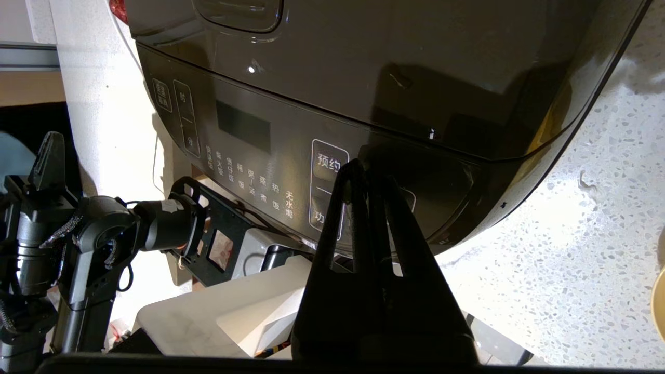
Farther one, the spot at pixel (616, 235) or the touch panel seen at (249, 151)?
The spot at pixel (616, 235)
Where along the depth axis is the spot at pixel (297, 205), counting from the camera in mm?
164 mm
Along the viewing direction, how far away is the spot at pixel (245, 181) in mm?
187 mm
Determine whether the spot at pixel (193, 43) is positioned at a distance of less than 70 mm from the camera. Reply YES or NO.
NO
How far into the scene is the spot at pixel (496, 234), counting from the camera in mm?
300 mm
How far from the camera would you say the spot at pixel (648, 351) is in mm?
252 mm
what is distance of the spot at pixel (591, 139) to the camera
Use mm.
243 mm
